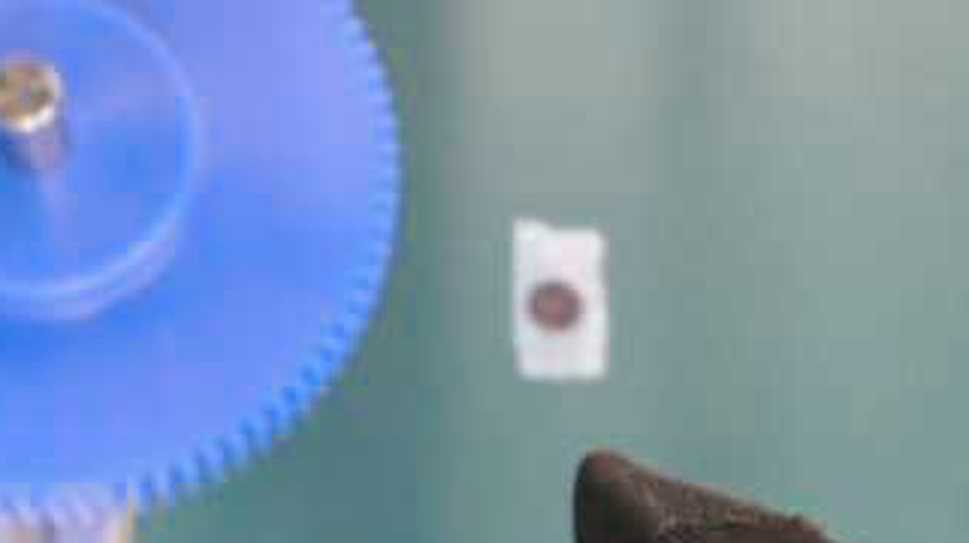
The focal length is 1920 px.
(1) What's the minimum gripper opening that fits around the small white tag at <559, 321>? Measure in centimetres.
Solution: 1.9
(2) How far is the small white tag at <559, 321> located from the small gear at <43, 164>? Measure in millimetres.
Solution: 124
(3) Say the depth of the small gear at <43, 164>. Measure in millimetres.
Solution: 333
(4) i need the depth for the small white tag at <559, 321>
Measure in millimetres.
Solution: 405
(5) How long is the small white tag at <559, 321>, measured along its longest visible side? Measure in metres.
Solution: 0.033
